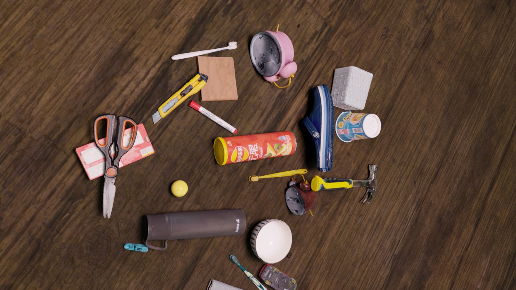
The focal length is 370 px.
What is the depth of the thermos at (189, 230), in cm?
90.8
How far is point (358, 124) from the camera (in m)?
1.069
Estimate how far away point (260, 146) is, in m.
0.939
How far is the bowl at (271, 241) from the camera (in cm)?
100.1
